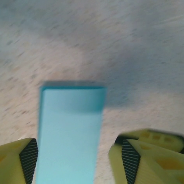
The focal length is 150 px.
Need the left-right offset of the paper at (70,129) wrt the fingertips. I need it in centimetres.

Left: 1.3 centimetres.

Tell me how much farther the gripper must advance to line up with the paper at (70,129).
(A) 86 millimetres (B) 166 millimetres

A

